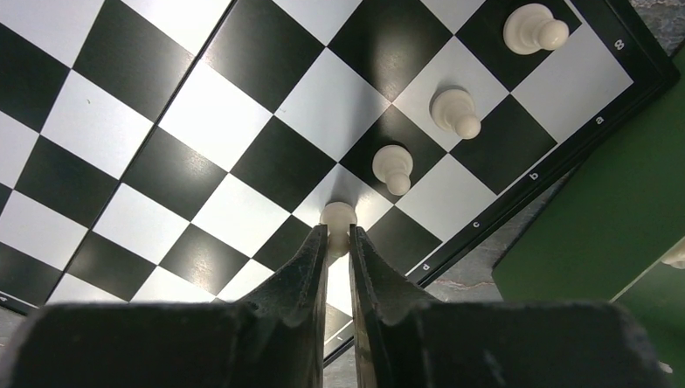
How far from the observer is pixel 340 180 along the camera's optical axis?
6.15 inches

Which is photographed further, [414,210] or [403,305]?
[414,210]

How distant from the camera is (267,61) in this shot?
0.132 metres

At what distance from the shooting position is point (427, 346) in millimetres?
33

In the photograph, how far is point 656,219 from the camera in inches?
5.09

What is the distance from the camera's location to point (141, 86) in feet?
0.444

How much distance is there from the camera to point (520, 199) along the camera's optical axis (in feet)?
0.536

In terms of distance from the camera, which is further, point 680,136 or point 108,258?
point 108,258

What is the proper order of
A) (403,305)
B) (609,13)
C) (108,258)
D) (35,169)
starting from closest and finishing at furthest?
1. (403,305)
2. (609,13)
3. (35,169)
4. (108,258)

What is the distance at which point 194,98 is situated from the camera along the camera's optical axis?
0.452 feet

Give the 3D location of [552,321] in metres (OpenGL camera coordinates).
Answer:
(0.019, -0.011, -0.033)

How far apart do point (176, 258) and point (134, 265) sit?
0.069ft

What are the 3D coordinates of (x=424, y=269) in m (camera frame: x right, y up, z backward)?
(0.039, -0.036, -0.182)

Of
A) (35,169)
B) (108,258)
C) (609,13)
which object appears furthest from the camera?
(108,258)

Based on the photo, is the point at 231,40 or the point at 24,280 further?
the point at 24,280

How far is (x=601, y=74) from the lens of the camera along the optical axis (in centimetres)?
13.7

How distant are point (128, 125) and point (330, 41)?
83 mm

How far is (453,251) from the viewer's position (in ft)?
0.580

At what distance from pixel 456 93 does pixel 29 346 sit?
5.25 inches

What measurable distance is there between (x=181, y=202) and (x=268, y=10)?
0.086 m

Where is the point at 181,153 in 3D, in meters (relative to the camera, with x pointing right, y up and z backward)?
(-0.064, 0.016, -0.148)

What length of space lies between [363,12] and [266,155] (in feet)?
0.210

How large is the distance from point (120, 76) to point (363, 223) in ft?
0.359
